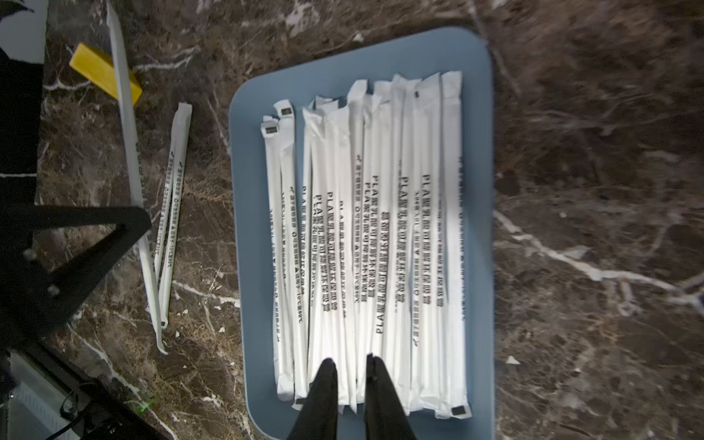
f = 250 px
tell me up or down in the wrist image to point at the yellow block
up

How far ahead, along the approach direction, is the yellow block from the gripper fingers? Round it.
0.23 m

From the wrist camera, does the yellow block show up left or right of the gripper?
left

